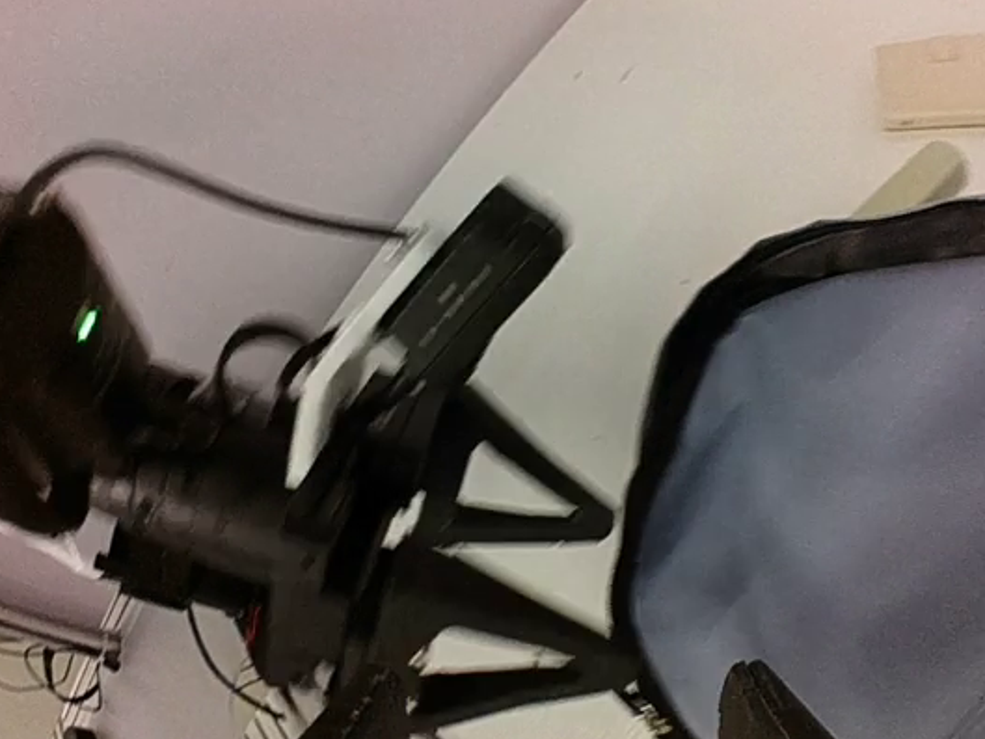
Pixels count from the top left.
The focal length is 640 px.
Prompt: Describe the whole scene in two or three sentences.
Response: A black robotic gripper with two open-framed fingers, cables and a small green light reaches over a white surface. To the right is a blue-grey fabric item with a black border, which looks like a bag. A pale, rounded object and a beige, flat-sided object are near the upper right.

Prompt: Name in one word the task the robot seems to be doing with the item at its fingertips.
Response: Grasping

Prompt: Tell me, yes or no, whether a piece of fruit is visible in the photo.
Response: No, there is no fruit in view.

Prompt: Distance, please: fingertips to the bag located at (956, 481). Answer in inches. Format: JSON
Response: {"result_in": 6.5}

